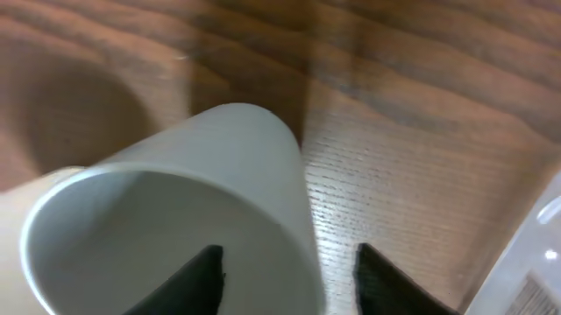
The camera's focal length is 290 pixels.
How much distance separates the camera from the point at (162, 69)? 5.1 inches
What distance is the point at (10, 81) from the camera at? 5.5 inches
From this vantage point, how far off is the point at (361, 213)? 6.1 inches
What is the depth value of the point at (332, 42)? 4.6 inches
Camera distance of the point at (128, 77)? 5.2 inches
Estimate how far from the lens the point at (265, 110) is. 5.2 inches
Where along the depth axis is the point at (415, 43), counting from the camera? 4.5 inches
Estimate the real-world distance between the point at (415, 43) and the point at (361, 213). 3.4 inches
